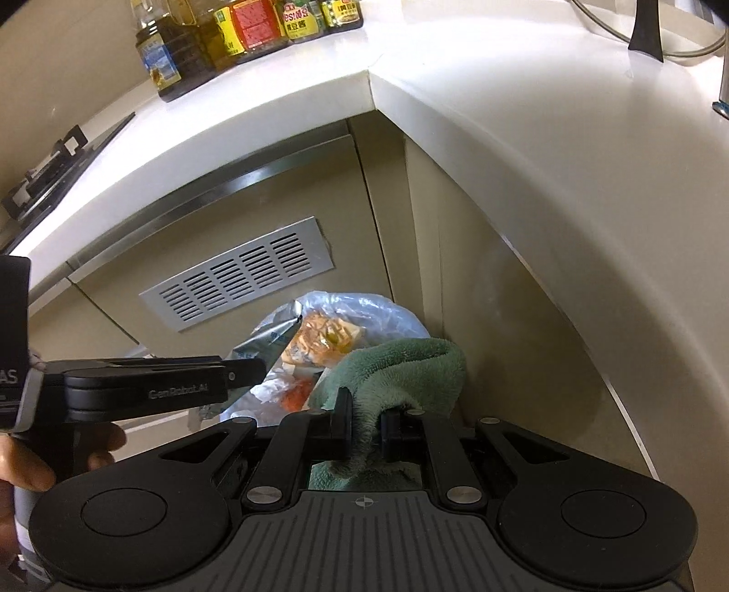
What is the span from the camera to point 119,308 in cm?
34.6

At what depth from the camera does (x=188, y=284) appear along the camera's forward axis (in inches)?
14.13

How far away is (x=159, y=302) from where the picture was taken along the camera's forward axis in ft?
1.185

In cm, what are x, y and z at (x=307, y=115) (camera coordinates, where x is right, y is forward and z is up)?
(-4.4, 23.8, 16.0)

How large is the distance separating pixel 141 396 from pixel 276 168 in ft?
0.771

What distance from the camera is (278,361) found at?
38.6 cm

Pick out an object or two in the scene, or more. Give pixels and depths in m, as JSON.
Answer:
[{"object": "pouch", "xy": [273, 339], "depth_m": 0.407}, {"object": "white L-shaped counter", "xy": [501, 136], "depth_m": 0.121}, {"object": "bin", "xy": [387, 310], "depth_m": 0.381}, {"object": "green fluffy cloth", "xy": [401, 364], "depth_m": 0.133}]

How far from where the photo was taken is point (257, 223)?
32.9cm

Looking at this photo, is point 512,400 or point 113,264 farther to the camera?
point 113,264

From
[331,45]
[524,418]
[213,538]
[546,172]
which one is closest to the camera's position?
[213,538]

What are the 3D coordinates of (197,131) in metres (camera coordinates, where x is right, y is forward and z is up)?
(-0.132, 0.224, 0.148)

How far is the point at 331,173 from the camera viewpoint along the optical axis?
310 millimetres

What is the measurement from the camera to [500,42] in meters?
0.250

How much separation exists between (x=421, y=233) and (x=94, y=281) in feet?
1.269

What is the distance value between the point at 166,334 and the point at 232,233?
0.605 feet

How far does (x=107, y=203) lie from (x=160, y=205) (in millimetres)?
54

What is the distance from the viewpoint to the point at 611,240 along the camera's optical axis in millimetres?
80

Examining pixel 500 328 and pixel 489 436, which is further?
pixel 500 328
